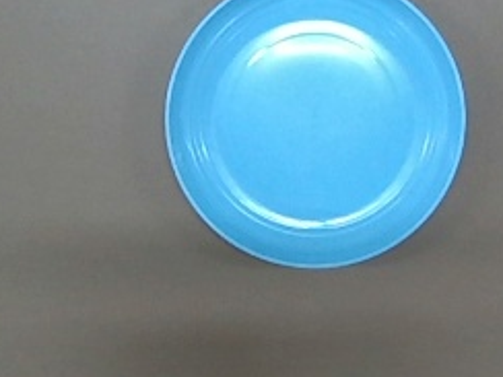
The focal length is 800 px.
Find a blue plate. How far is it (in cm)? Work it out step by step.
Position in the image: (316, 101)
Edge pixels: (165, 118), (464, 118)
Span in the image = 464 − 165 = 299 px
Actual span ≈ 19.7 cm
Depth = focal length × actual span ÷ span in the image = 800 × 19.7 ÷ 299 = 52.7 cm
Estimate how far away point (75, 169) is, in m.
0.552
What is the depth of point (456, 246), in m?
0.563
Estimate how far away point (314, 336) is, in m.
0.568
